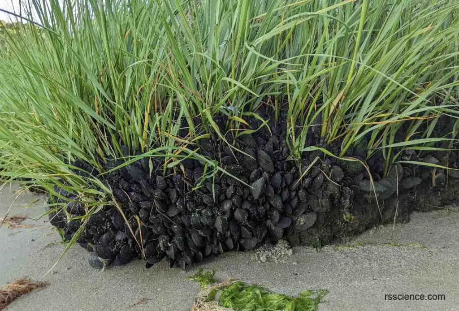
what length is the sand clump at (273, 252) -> ~10 cm
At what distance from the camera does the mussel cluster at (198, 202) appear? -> ~143 cm
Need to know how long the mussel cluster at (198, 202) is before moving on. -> ~68 cm
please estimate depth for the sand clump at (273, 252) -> ~147 cm
